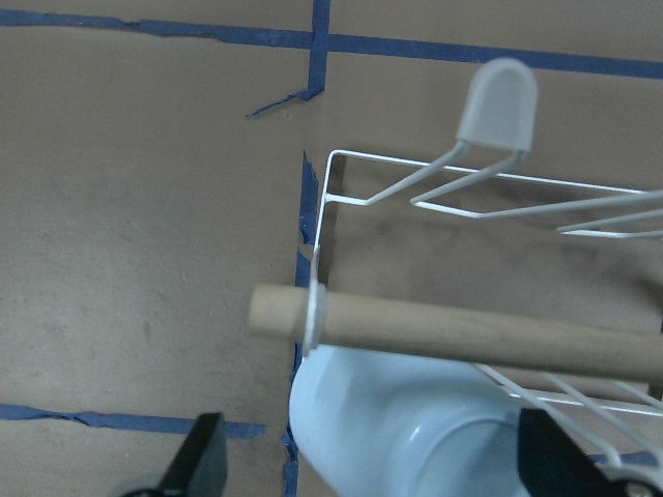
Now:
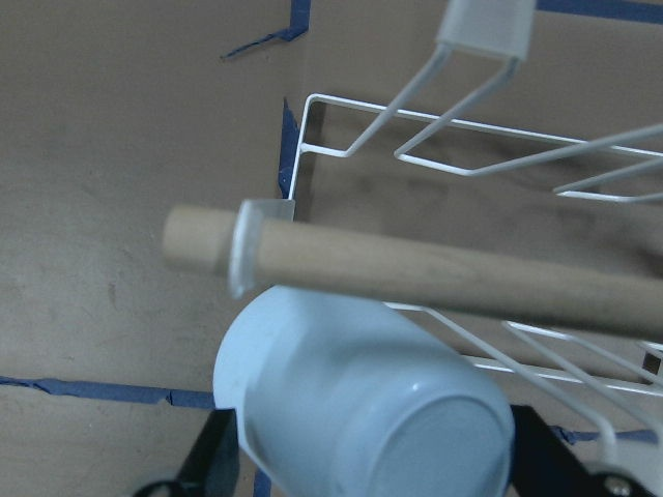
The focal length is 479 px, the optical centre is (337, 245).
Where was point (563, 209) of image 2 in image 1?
[565, 245]
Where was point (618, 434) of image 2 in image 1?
[622, 456]
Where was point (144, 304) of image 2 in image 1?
[176, 341]
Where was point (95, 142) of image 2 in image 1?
[132, 194]
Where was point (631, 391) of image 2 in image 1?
[632, 413]
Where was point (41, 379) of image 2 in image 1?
[81, 412]
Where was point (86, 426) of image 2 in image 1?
[122, 456]
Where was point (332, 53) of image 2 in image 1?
[346, 110]
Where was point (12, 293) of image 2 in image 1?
[55, 333]
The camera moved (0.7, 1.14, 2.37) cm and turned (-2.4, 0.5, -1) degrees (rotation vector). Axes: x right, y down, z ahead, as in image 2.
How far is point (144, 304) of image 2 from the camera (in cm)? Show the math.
Match in image 1: (176, 341)
Lens distortion: small
With the camera's turn undone = (176, 341) rotated by (2.4, -0.5, 1) degrees = (171, 318)
Parallax in x = 171 - 144 = 27 px
Pixels from centre = 171 - 337 = -166 px
Depth = (focal length · move right - pixels from centre · move ahead) / parallax = (479 · 0.7 - (-166) · 2.37) / 27 = (335.3 - (-393.42)) / 27 = 728.72 / 27 = 27.0 cm
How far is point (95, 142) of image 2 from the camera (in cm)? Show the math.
Match in image 1: (132, 194)
Lens distortion: small
With the camera's turn undone = (132, 194) rotated by (2.4, -0.5, 1) degrees = (127, 170)
Parallax in x = 127 - 95 = 32 px
Pixels from centre = 127 - 337 = -210 px
Depth = (focal length · move right - pixels from centre · move ahead) / parallax = (479 · 0.7 - (-210) · 2.37) / 32 = (335.3 - (-497.7)) / 32 = 833 / 32 = 26.0 cm
